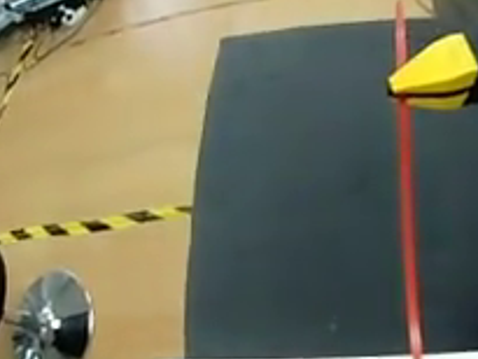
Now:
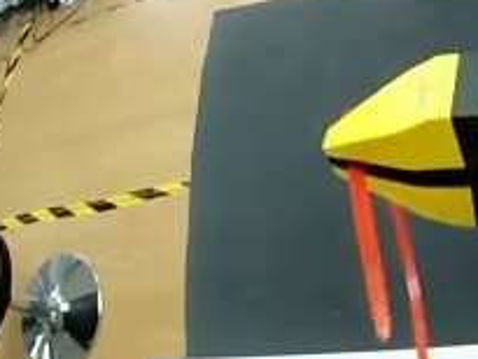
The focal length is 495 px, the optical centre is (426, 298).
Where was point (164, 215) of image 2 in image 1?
[157, 239]
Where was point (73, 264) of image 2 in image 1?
[65, 282]
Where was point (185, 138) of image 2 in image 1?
[180, 164]
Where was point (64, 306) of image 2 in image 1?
[55, 323]
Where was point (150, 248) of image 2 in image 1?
[142, 270]
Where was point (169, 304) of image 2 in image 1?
[158, 325]
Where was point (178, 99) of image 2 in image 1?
[174, 124]
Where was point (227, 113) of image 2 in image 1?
[231, 133]
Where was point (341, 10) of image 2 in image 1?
[342, 40]
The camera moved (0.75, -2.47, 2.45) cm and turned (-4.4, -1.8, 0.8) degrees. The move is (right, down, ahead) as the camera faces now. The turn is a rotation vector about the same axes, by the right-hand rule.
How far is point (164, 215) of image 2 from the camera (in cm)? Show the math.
In image 1: (157, 239)
Lens distortion: too large to triangulate
Depth by eye ≈ 130.0 cm
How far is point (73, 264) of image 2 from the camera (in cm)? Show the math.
In image 1: (65, 282)
Lens distortion: too large to triangulate
Depth by eye ≈ 126.6 cm
